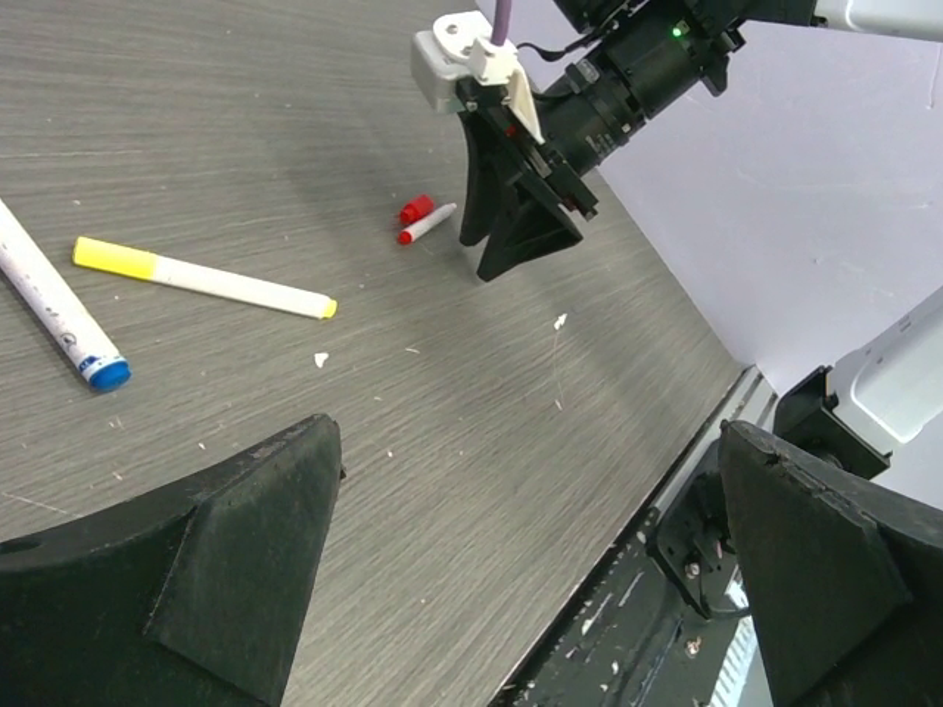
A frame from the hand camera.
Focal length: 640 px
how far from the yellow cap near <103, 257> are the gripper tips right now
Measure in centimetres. About 23.9 cm
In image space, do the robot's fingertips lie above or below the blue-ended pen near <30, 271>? Below
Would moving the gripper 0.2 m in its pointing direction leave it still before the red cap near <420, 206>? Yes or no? Yes
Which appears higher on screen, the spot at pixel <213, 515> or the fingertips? The fingertips
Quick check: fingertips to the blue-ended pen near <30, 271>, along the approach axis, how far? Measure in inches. About 4.1 in
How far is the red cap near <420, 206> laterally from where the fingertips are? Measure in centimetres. Left 8.3 cm
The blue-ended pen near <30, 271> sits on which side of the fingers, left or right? Left
